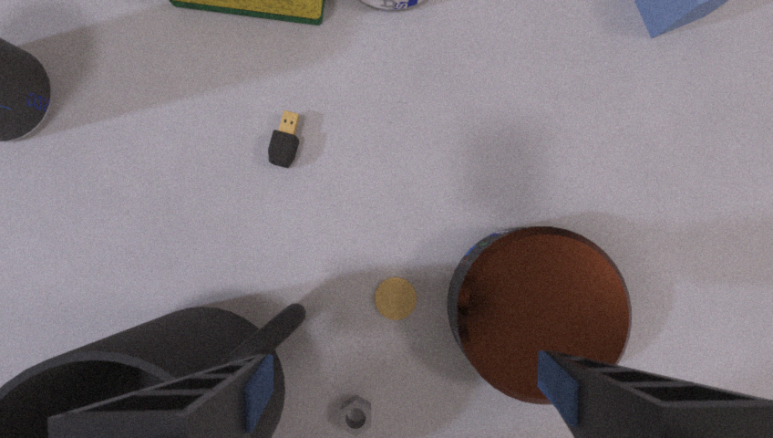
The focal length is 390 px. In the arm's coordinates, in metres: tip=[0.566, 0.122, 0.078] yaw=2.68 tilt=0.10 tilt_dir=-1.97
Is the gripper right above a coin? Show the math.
Coin: at (396, 298)
Spot straight below the gripper: (395, 317)
Offset right in the picture ≈ 0.000 m
Offset up in the picture ≈ 0.010 m
Picture right, in the arm's axes = (cos(yaw), sin(yaw)) = (cos(2.68), sin(2.68)) = (-0.895, 0.445)
Picture up, in the arm's axes = (-sin(yaw), cos(yaw)) = (-0.445, -0.895)
Move = offset right × picture right + offset up × picture up = 0.000 × (-0.895, 0.445) + 0.010 × (-0.445, -0.895) = (-0.004, -0.009) m
Goal = tip + move = (0.566, 0.122) + (-0.004, -0.009) = (0.562, 0.113) m
Distance to move = √((-0.004)² + (-0.009)²) = 0.010 m
Lined up (within 0.02 m)? 0.010 < 0.02, so yes
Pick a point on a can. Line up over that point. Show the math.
Can: at (536, 306)
Spot straight below the gripper: (395, 317)
Offset right in the picture ≈ 0.065 m
Offset up in the picture ≈ 0.011 m
Picture right, in the arm's axes = (cos(yaw), sin(yaw)) = (cos(2.68), sin(2.68)) = (-0.895, 0.445)
Picture up, in the arm's axes = (-sin(yaw), cos(yaw)) = (-0.445, -0.895)
Move = offset right × picture right + offset up × picture up = 0.065 × (-0.895, 0.445) + 0.011 × (-0.445, -0.895) = (-0.063, 0.019) m
Goal = tip + move = (0.566, 0.122) + (-0.063, 0.019) = (0.503, 0.141) m
Distance to move = √((-0.063)² + 0.019²) = 0.066 m
Already lined up (within 0.02 m)? 0.066 ≥ 0.02, so no
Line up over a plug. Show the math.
Plug: at (284, 140)
Spot straight below the gripper: (395, 317)
Offset right in the picture ≈ -0.058 m
Offset up in the picture ≈ 0.095 m
Picture right, in the arm's axes = (cos(yaw), sin(yaw)) = (cos(2.68), sin(2.68)) = (-0.895, 0.445)
Picture up, in the arm's axes = (-sin(yaw), cos(yaw)) = (-0.445, -0.895)
Move = offset right × picture right + offset up × picture up = -0.058 × (-0.895, 0.445) + 0.095 × (-0.445, -0.895) = (0.010, -0.111) m
Goal = tip + move = (0.566, 0.122) + (0.010, -0.111) = (0.576, 0.011) m
Distance to move = √(0.010² + (-0.111)²) = 0.111 m
Already lined up (within 0.02 m)? 0.111 ≥ 0.02, so no
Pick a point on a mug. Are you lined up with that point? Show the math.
Mug: at (152, 352)
Spot straight below the gripper: (395, 317)
Offset right in the picture ≈ -0.091 m
Offset up in the picture ≈ 0.003 m
Picture right, in the arm's axes = (cos(yaw), sin(yaw)) = (cos(2.68), sin(2.68)) = (-0.895, 0.445)
Picture up, in the arm's axes = (-sin(yaw), cos(yaw)) = (-0.445, -0.895)
Move = offset right × picture right + offset up × picture up = -0.091 × (-0.895, 0.445) + 0.003 × (-0.445, -0.895) = (0.080, -0.043) m
Goal = tip + move = (0.566, 0.122) + (0.080, -0.043) = (0.646, 0.079) m
Distance to move = √(0.080² + (-0.043)²) = 0.091 m
Lined up (within 0.02 m)? 0.091 ≥ 0.02, so no
